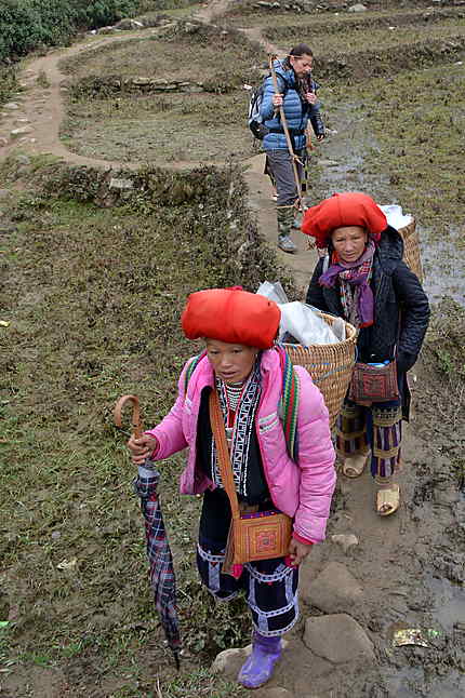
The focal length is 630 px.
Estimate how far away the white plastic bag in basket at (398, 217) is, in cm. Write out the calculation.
Opposite edges: (380, 205), (406, 227)
Physical size ≈ 18.4 cm
Size in pixels = sqrt((406 - 380)^2 + (227 - 205)^2) = 34 px
Depth = focal length * physical size / size in pixels = 630 * 18.4 / 34 = 340.9 cm
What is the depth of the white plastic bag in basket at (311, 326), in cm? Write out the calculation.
Opposite edges: (280, 328), (341, 328)
Physical size ≈ 27.1 cm
Size in pixels = 341 - 280 = 61 px
Depth = focal length * physical size / size in pixels = 630 * 27.1 / 61 = 279.9 cm
